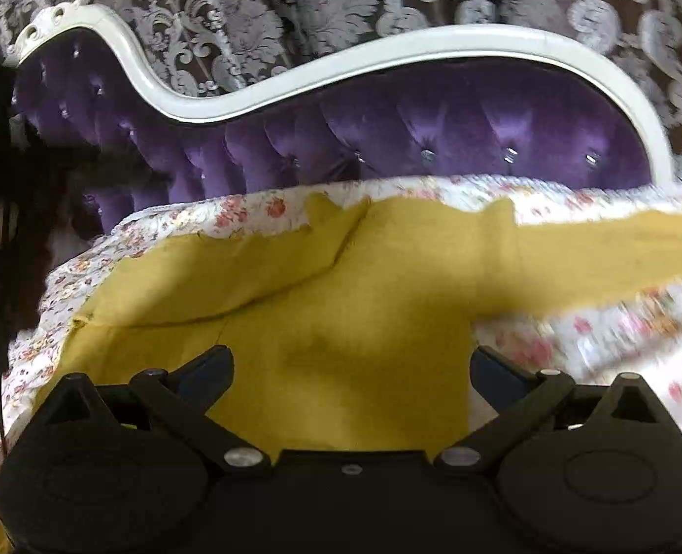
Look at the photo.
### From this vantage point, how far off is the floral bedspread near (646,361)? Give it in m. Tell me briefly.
0.173 m from the camera.

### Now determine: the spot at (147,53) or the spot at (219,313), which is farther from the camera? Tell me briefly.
The spot at (147,53), by depth.

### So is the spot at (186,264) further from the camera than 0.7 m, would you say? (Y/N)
N.

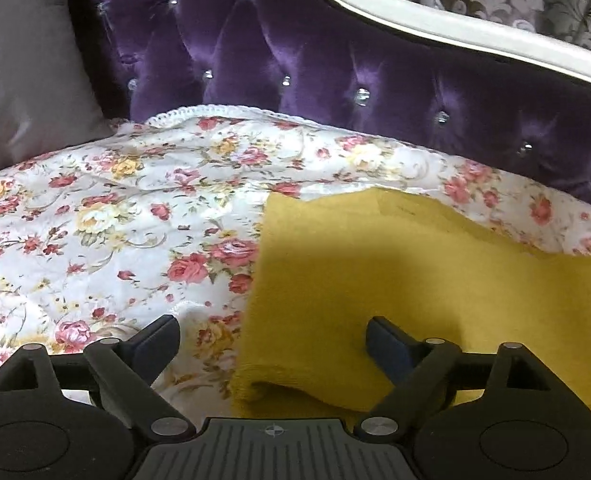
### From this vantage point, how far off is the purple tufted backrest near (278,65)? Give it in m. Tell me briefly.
0.374 m from the camera.

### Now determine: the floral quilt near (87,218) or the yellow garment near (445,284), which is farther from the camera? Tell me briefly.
The floral quilt, by depth.

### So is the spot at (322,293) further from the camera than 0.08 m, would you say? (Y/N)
Y.

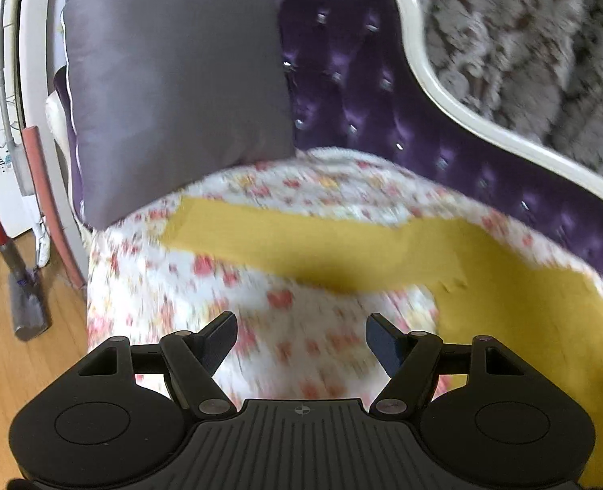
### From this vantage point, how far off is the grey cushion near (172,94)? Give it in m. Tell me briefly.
0.309 m from the camera.

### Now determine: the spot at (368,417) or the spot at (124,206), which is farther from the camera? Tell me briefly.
The spot at (124,206), by depth.

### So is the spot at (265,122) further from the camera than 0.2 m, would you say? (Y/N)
Y.

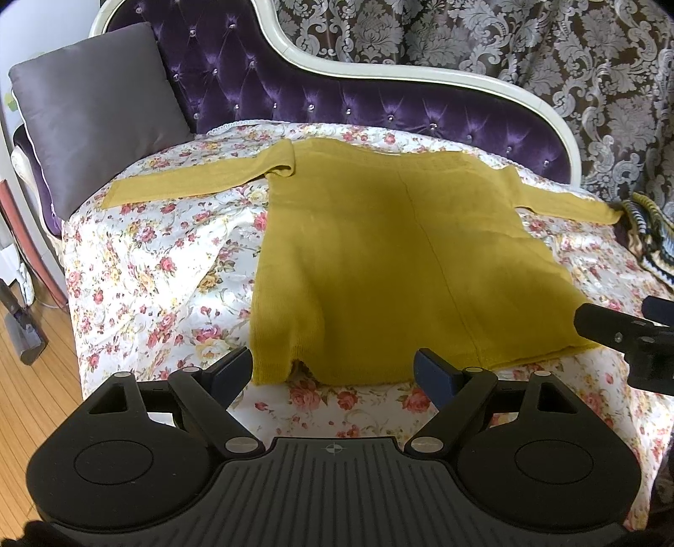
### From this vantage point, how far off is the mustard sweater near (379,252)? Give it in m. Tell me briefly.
0.340 m from the camera.

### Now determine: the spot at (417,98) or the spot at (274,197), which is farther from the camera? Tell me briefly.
The spot at (417,98), by depth.

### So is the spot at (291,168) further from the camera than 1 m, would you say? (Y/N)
N.

